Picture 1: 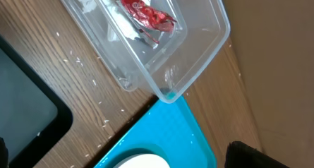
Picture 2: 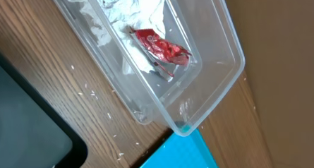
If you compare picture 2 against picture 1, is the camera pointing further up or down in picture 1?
Down

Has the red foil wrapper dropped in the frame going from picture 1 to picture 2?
Yes

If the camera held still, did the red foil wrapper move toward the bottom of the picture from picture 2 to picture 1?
No

